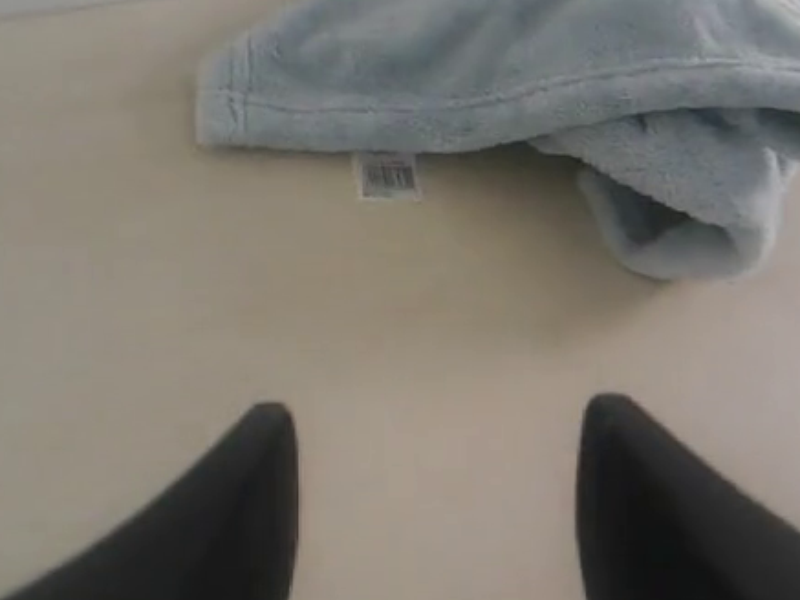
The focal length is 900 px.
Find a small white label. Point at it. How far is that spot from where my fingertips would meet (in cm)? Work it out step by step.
Where the fingertips would meet: at (451, 504), depth ≈ 12.0 cm
Small white label: at (389, 174), depth ≈ 39.7 cm
Forward = object depth − fingertip depth = 39.7 − 12.0 = 27.7 cm
Right of the fingertips ≈ -2.4 cm
Down from the fingertips ≈ -7.2 cm
Distance = √(forward² + right² + down²) = √(27.7² + (-2.4)² + (-7.2)²) = 28.7 cm
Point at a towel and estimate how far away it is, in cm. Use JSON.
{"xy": [553, 42], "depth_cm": 37.6}
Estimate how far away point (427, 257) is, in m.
0.377
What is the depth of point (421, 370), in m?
0.345
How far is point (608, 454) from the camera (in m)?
0.106
